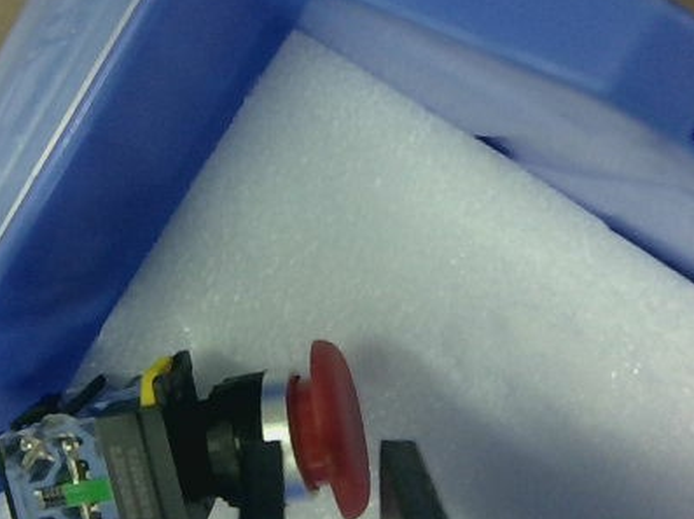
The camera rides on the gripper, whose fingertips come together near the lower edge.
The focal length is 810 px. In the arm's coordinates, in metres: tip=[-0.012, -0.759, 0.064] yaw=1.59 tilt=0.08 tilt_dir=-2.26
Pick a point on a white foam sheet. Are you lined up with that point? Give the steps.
White foam sheet: at (595, 409)
Spot straight below the gripper: (329, 476)
Offset right in the image ≈ 0.064 m
Offset up in the image ≈ 0.004 m
Image right, in the arm's axes = (cos(yaw), sin(yaw)) = (cos(1.59), sin(1.59)) = (-0.019, 1.000)
Image up, in the arm's axes = (-sin(yaw), cos(yaw)) = (-1.000, -0.019)
Move = offset right × image right + offset up × image up = 0.064 × (-0.019, 1.000) + 0.004 × (-1.000, -0.019) = (-0.005, 0.064) m
Goal = tip + move = (-0.012, -0.759) + (-0.005, 0.064) = (-0.017, -0.695) m
Distance to move = √((-0.005)² + 0.064²) = 0.064 m
Lined up (within 0.02 m)? 0.064 ≥ 0.02, so no
